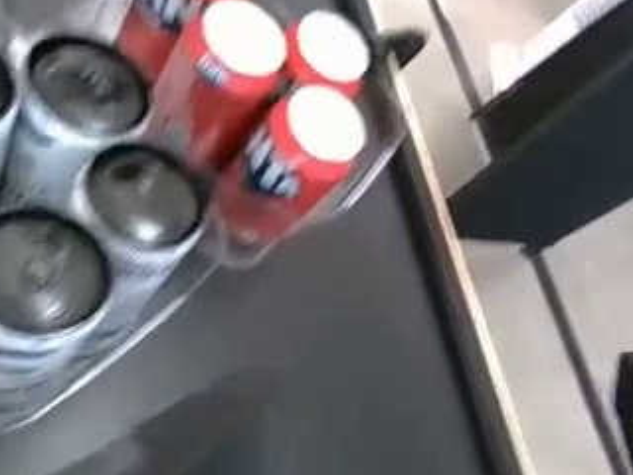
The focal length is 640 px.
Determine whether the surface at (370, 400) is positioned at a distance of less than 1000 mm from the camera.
yes
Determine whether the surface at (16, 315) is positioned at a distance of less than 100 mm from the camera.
no
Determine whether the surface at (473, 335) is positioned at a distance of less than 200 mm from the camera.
no
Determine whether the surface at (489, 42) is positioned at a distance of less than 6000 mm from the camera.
yes
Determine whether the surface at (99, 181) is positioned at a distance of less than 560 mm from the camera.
yes
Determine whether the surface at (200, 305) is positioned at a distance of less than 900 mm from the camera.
yes
